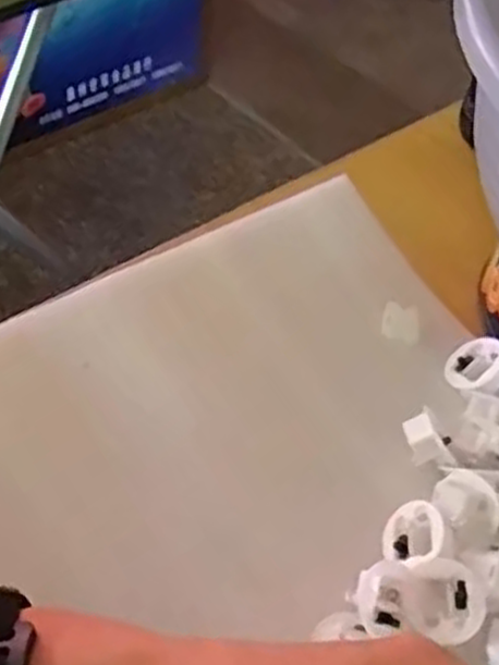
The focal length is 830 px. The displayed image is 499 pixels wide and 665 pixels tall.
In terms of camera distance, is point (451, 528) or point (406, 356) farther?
point (406, 356)

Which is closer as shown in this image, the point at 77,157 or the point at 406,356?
the point at 406,356

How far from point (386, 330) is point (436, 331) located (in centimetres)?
2.9

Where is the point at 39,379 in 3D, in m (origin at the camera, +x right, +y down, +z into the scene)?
(-0.106, 0.023, 0.409)

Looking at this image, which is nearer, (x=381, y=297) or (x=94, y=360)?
(x=94, y=360)

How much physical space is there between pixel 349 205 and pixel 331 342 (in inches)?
3.01

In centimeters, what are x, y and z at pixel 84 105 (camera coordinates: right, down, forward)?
(-33.3, -45.9, 164.1)

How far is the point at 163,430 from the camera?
0.45 m

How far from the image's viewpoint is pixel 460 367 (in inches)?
17.71

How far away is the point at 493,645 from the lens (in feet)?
1.12

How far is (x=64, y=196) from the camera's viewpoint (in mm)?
1692

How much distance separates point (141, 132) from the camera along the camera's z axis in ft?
5.70

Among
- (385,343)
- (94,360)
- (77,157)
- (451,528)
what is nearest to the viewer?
(451,528)

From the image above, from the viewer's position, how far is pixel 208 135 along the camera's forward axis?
70.82 inches

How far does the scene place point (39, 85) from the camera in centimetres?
150.6

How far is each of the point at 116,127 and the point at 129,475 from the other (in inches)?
54.12

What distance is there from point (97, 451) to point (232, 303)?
10.8 cm

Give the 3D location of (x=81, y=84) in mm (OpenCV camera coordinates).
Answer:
(-328, -484, 1585)

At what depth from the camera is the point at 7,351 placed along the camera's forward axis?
0.39 m

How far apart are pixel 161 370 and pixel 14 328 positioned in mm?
81

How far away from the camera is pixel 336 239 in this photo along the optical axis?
457mm

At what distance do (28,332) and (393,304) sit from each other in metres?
0.20

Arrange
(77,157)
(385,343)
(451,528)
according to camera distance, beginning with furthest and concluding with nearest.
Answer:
(77,157), (385,343), (451,528)
